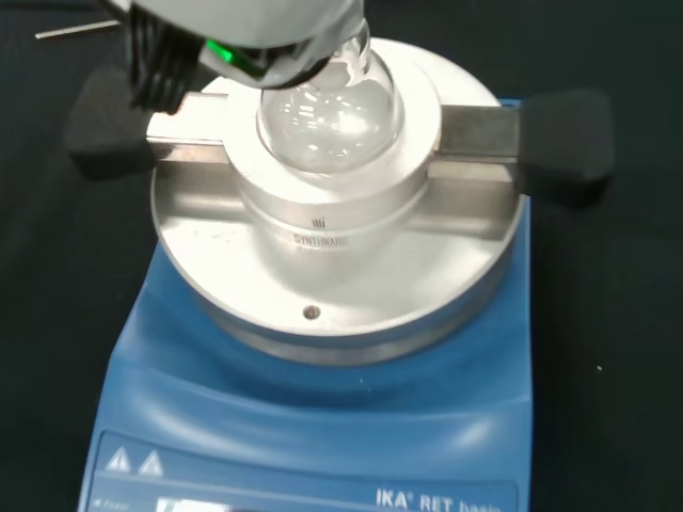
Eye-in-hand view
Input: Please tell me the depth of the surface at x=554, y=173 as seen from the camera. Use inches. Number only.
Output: 8.8
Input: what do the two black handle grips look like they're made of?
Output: They look like black plastic or rubber.
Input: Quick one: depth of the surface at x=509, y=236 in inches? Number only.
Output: 9.7
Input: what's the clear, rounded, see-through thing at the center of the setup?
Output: It looks like a round-bottom glass flask.
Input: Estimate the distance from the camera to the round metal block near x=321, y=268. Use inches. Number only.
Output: 9.7
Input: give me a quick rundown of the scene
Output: A blue IKA benchtop unit sits on a dark surface with a round silver metal block on top. A clear glass vessel is seated in the middle of the block, and black grips stick out on either side. Part of a light-coloured device with a green light hangs over it at the top of the view.
